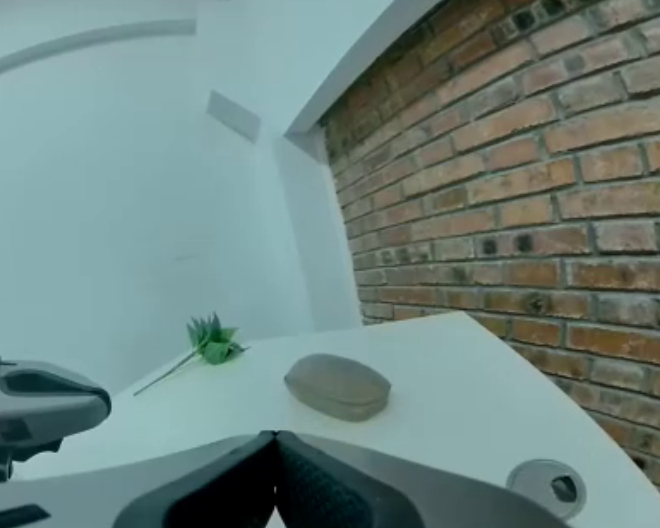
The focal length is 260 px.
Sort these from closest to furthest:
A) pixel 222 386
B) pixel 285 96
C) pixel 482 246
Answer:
pixel 222 386
pixel 482 246
pixel 285 96

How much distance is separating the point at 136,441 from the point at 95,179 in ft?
2.941

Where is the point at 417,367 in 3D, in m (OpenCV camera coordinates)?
(0.143, 0.159, 0.389)

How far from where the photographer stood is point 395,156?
72.5cm

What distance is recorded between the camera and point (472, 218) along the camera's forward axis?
1.893ft

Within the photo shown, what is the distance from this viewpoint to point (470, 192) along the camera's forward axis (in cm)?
56.9

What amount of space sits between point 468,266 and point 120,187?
1086mm

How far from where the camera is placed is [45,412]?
91 mm

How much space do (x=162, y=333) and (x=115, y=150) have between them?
27.58 inches

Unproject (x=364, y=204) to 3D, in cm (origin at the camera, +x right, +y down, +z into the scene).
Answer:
(11.5, -19.5, 87.1)

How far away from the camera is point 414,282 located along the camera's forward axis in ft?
2.458

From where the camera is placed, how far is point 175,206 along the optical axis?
2.652ft

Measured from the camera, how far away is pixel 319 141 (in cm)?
97.7

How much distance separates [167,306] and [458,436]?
876 mm

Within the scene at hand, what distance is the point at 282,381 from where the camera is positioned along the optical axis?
415 mm

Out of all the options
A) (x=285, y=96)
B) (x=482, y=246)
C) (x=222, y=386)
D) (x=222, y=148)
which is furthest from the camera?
(x=222, y=148)

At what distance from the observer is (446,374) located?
35.1 centimetres

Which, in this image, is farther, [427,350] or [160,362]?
[160,362]

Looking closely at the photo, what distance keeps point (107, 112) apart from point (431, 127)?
1093mm

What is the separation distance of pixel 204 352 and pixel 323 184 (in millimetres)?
717

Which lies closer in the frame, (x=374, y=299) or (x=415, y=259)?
(x=415, y=259)

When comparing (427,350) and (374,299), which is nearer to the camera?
(427,350)

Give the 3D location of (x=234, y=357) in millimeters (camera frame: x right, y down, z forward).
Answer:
(-233, 230, 577)
